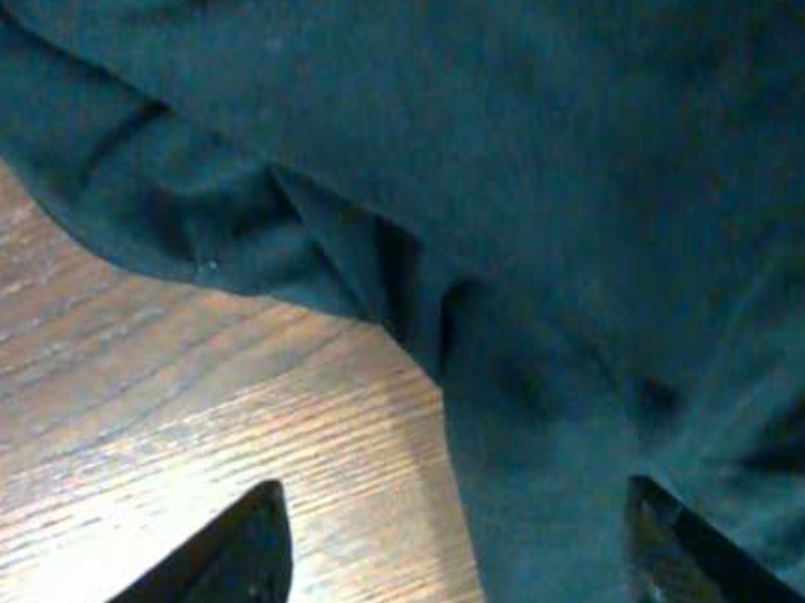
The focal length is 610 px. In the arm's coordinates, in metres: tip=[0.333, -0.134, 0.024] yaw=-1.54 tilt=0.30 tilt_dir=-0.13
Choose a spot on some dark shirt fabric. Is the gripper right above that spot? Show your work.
Dark shirt fabric: pixel (665, 180)
Spot straight below the gripper: (448, 433)
Error right in the picture ≈ 0.044 m
Error up in the picture ≈ 0.053 m
Picture right, in the arm's axes = (cos(yaw), sin(yaw)) = (cos(-1.54), sin(-1.54)) = (0.031, -1.000)
Picture up, in the arm's axes = (-sin(yaw), cos(yaw)) = (1.000, 0.031)
Move = error right * picture right + error up * picture up = 0.044 * (0.031, -1.000) + 0.053 * (1.000, 0.031) = (0.054, -0.042) m
Goal = tip + move = (0.333, -0.134) + (0.054, -0.042) = (0.387, -0.176) m
Length of the move = sqrt(0.054^2 + (-0.042)^2) = 0.068 m
Lined up (within 0.02 m)? 0.068 >= 0.02, so no
